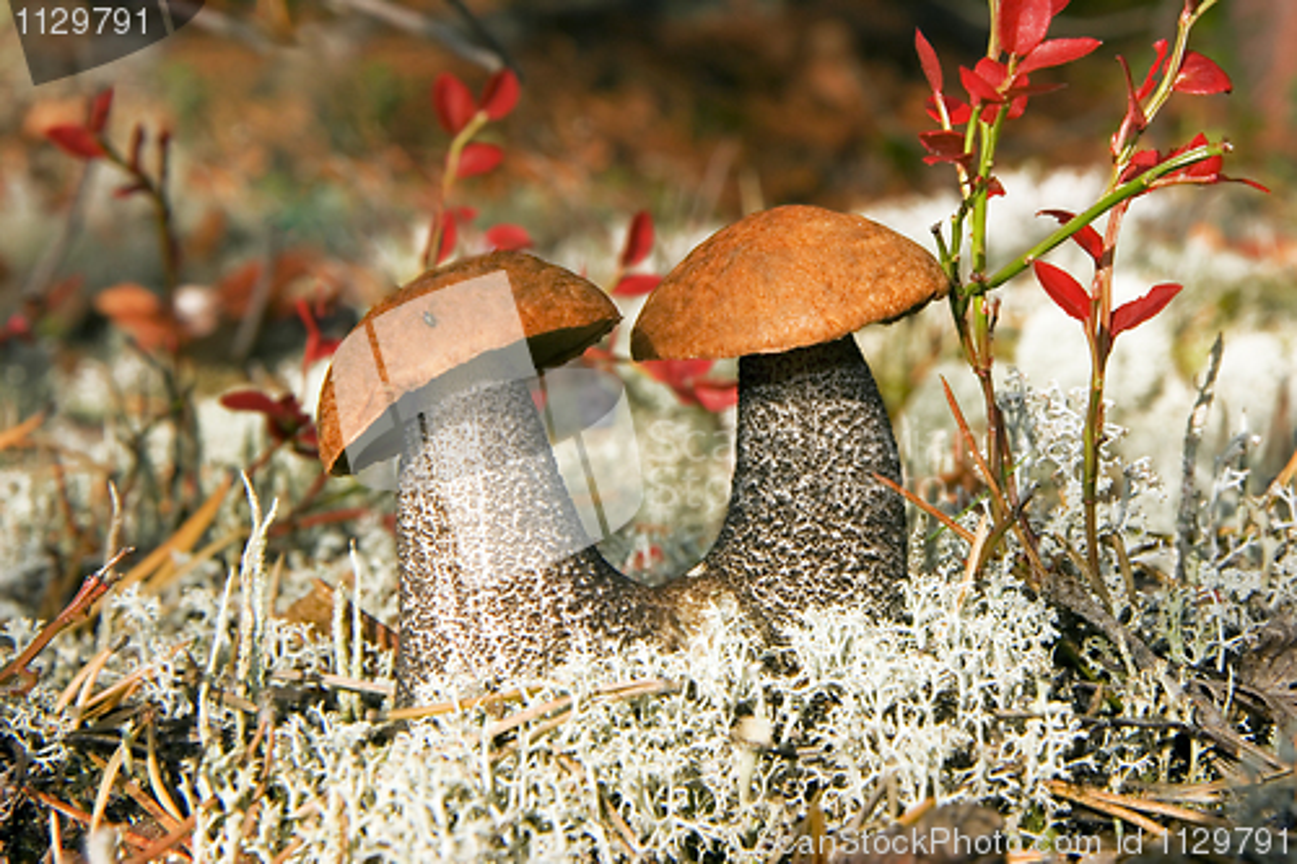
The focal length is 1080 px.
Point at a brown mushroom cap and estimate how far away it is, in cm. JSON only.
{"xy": [784, 286], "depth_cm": 20.0}
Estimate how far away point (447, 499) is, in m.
0.223
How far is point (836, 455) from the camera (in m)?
0.229
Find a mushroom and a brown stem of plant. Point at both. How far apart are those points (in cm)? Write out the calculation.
Mushroom: pixel (481, 470), depth ~ 22.3 cm
Brown stem of plant: pixel (1098, 385), depth ~ 20.4 cm
Offset across the image ~ 12.1 cm
Depth offset = 22.3 - 20.4 = 1.9 cm
Total distance = sqrt(offset across the image**2 + depth offset**2) = sqrt(12.1**2 + 1.9**2) = 12.2 cm
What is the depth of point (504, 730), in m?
0.212
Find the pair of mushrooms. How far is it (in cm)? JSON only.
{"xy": [512, 483], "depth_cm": 22.5}
